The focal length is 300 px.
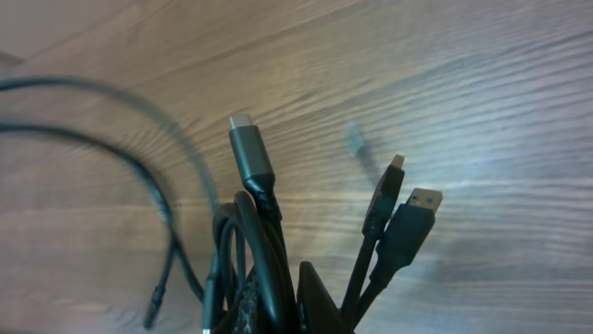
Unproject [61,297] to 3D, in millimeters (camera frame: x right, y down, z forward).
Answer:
(-430, 244, 552)

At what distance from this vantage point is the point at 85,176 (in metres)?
0.564

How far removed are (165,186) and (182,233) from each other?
0.263 ft

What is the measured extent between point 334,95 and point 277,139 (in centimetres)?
8.8

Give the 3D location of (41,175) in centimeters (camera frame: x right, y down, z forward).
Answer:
(-54.5, 2.2, 64.2)

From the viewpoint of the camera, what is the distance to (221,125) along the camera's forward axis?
42.1 cm

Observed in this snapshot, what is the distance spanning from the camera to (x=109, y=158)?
53.5 centimetres

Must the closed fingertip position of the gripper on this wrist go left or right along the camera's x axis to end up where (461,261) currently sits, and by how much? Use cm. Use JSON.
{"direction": "right", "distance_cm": 15.2}

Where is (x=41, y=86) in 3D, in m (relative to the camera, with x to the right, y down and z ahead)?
(-0.589, -0.184, 0.694)

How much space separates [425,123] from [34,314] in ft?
2.544

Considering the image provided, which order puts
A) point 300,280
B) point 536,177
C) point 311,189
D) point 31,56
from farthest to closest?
point 31,56, point 311,189, point 536,177, point 300,280

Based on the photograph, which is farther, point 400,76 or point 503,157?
point 400,76

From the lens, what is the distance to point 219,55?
44.1 cm

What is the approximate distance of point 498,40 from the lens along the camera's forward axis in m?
0.277

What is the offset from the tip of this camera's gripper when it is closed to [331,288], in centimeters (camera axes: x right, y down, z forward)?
(4.0, 9.6, 22.7)

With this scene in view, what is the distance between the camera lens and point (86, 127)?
0.583 meters

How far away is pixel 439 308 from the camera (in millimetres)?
273

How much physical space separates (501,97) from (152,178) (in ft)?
1.535

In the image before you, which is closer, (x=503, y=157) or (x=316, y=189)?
(x=503, y=157)

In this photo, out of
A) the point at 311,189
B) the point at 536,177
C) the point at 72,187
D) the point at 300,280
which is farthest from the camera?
the point at 72,187

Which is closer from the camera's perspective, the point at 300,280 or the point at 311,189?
the point at 300,280

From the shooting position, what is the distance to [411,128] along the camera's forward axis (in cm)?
30.3

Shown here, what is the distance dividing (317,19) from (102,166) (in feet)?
1.486

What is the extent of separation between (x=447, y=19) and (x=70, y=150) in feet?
2.242

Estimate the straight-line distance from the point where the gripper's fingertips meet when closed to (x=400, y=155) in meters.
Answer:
0.238

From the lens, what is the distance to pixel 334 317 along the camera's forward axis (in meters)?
0.061

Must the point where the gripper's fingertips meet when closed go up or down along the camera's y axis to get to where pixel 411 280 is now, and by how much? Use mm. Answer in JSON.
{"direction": "down", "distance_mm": 75}
